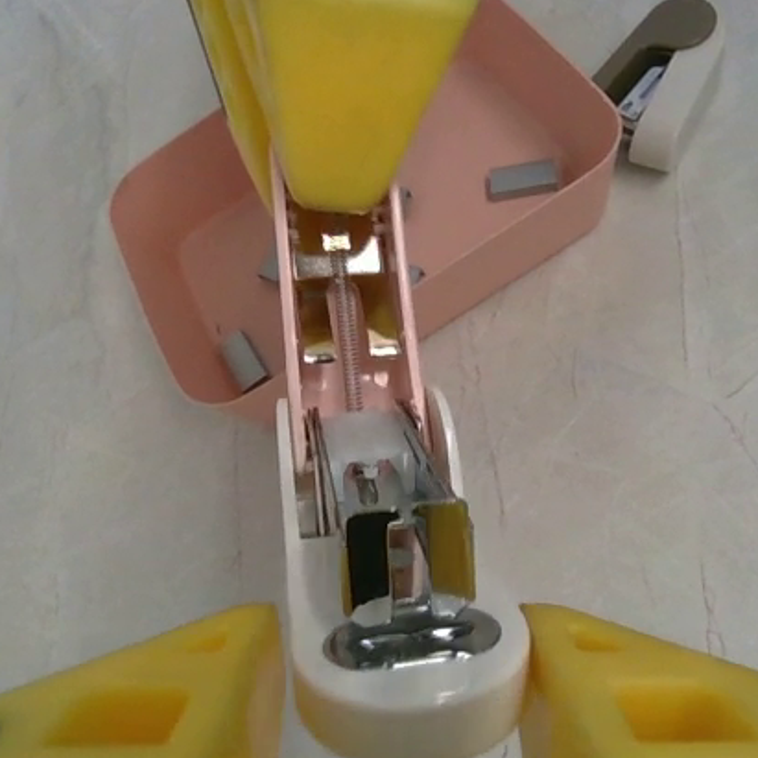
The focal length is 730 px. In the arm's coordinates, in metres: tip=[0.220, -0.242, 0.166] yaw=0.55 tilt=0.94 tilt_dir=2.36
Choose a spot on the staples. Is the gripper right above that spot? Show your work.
Staples: at (522, 179)
Going straight down, the gripper lands at: (399, 645)
Gap right in the picture ≈ 0.009 m
Gap up in the picture ≈ 0.188 m
Picture right, in the arm's axes = (cos(yaw), sin(yaw)) = (cos(0.55), sin(0.55)) = (0.853, 0.523)
Picture up, in the arm's axes = (-sin(yaw), cos(yaw)) = (-0.523, 0.853)
Move = gap right · picture right + gap up · picture up = 0.009 · (0.853, 0.523) + 0.188 · (-0.523, 0.853) = (-0.091, 0.165) m
New position = tip + move = (0.220, -0.242) + (-0.091, 0.165) = (0.129, -0.077) m
Distance to move = √((-0.091)² + 0.165²) = 0.188 m
Lined up (within 0.02 m)? 0.188 ≥ 0.02, so no
